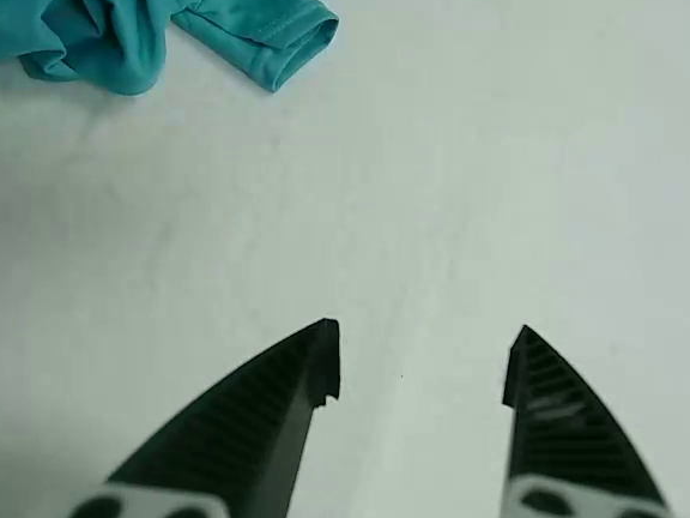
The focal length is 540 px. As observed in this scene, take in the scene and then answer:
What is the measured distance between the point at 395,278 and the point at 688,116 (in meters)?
0.27

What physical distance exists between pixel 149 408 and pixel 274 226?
0.10 meters

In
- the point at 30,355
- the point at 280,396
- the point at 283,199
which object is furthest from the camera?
the point at 283,199

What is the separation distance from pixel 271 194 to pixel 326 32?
0.10m

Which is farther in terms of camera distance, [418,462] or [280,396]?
[418,462]

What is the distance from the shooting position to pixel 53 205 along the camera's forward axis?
0.25m

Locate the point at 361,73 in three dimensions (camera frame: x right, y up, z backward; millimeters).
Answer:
(10, 108, -315)

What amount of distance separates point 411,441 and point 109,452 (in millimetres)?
142

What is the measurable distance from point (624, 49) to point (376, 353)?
0.949 feet

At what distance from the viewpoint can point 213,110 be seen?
0.28m

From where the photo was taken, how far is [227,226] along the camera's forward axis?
10.82 inches

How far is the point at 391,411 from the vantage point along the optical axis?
0.28 metres

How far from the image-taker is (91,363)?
246 millimetres

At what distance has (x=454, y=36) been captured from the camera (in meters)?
0.34

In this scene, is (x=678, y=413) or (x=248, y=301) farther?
(x=678, y=413)

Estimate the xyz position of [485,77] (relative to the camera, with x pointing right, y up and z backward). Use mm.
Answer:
(89, 115, -341)

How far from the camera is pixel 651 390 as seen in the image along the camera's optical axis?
1.075ft

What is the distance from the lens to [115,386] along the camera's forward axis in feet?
0.81

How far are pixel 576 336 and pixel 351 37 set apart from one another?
22.3 centimetres

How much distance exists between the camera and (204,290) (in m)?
0.27

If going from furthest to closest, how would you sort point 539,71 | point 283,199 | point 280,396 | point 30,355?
point 539,71, point 283,199, point 30,355, point 280,396

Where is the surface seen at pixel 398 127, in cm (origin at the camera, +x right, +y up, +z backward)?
(3.1, 7.7, -31.5)

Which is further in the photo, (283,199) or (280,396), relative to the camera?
(283,199)
